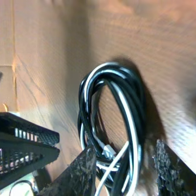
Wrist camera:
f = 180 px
**Suppose you drive the end effector forward by 3 cm. Would you still come up short of the coil at column 134, row 109? (Y/N)**
Y.

**Aligning with the coil at column 134, row 109. Lateral correction? Vertical correction (cm)? Reply in plain English.**
To point right at the coil at column 134, row 109, I need to shift 0.9 cm to the right and 0.9 cm up.

